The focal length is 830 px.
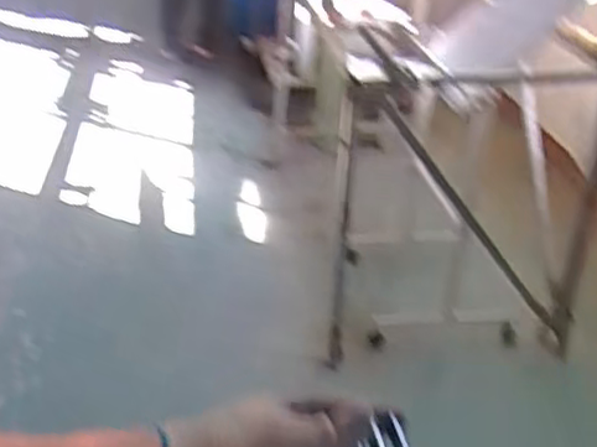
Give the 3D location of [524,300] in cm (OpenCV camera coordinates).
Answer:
(69.7, 23.8, 258.4)

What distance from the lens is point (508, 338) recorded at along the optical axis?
98.92 inches

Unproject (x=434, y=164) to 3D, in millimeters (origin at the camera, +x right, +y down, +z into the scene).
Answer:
(432, -189, 2672)

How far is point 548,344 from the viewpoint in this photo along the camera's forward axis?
96.73 inches

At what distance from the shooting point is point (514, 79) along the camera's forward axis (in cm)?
212.9

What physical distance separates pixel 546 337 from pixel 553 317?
6.1 centimetres

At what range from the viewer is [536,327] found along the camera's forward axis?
2.54 meters

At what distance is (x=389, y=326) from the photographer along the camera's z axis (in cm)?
244.2

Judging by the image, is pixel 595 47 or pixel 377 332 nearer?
pixel 595 47

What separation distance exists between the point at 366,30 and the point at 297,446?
2136 millimetres

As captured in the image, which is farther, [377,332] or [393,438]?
[377,332]

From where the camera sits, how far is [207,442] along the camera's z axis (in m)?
0.51

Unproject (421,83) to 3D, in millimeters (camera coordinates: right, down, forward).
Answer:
(319, -362, 2177)

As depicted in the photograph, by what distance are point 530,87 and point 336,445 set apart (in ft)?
5.98

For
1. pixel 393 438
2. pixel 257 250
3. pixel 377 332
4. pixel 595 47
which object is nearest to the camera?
pixel 393 438

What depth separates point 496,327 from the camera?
2565 mm

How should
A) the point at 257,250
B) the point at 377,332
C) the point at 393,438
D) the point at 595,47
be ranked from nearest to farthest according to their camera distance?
the point at 393,438 → the point at 595,47 → the point at 377,332 → the point at 257,250

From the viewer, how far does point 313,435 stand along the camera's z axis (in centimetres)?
51.6

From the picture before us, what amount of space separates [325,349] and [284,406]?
6.559 ft

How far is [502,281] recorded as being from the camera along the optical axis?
101.97 inches

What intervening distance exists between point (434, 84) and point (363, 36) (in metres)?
0.43

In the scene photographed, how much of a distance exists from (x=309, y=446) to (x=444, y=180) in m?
2.27
